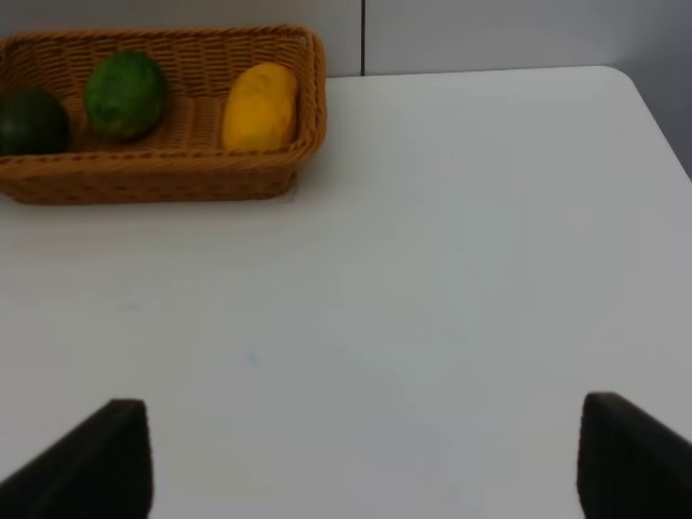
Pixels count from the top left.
- How long is a straight line from the fingertips to the light orange-tan basket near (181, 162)?
A: 387 mm
B: 223 mm
- A
